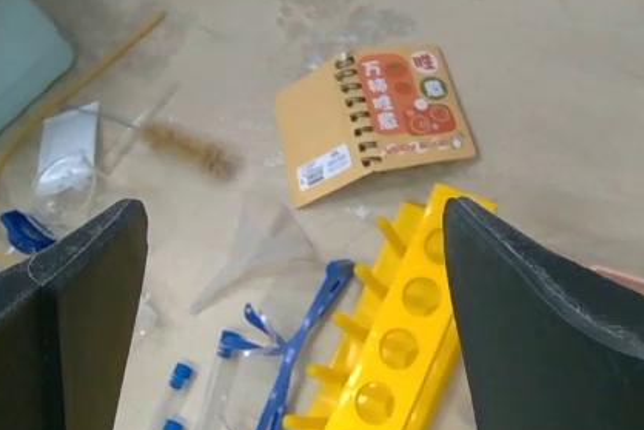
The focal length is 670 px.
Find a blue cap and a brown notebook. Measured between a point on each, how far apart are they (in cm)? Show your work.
Blue cap: pixel (181, 375), depth ≈ 48.8 cm
Brown notebook: pixel (367, 114), depth ≈ 50.4 cm
Gap across the image ≈ 23.5 cm
Depth gap = 50.4 - 48.8 = 1.6 cm
Distance = √(gap across the image² + depth gap²) = √(23.5² + 1.6²) = 23.6 cm
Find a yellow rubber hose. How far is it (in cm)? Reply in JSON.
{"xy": [59, 99], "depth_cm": 64.4}
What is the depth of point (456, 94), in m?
0.521
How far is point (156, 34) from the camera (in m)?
0.641
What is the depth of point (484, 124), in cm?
50.6
